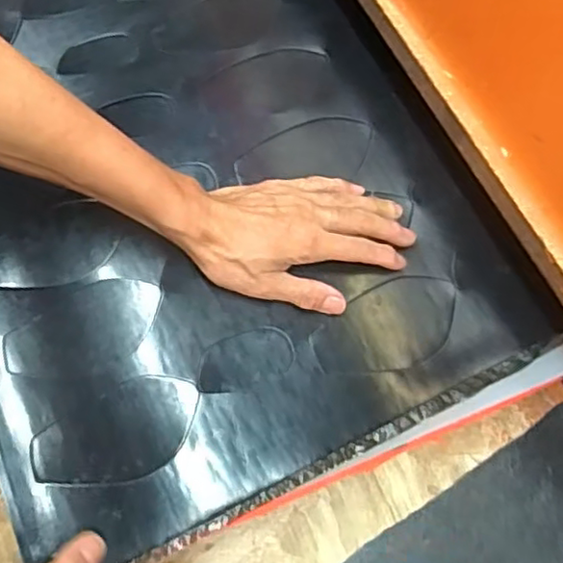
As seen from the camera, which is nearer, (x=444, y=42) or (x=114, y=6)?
(x=444, y=42)

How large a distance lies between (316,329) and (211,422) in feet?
0.35

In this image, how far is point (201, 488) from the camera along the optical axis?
0.46m

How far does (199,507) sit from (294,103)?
338mm

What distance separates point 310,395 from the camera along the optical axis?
488 mm

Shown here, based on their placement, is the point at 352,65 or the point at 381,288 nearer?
the point at 381,288

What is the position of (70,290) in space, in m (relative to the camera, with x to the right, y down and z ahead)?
(-0.166, 0.006, 0.483)

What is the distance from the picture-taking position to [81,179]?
1.354 feet

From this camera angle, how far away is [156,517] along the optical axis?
448 mm

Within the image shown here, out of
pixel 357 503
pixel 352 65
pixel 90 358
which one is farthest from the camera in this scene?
pixel 352 65

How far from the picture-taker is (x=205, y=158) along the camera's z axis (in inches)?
20.83

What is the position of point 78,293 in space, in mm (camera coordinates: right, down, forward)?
(-159, 8, 483)

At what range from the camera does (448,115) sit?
0.50m

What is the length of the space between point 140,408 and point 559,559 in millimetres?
329

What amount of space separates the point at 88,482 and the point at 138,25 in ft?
1.27

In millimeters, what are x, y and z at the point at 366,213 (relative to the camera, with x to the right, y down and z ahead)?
(63, -56, 512)

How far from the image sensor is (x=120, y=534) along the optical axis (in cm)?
44.2

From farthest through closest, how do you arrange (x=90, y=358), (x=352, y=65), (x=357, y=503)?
(x=352, y=65), (x=357, y=503), (x=90, y=358)

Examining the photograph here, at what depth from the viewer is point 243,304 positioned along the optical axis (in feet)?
1.62

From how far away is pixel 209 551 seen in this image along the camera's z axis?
1.625 ft

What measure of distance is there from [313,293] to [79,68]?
0.923 feet

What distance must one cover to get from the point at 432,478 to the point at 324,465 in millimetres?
107
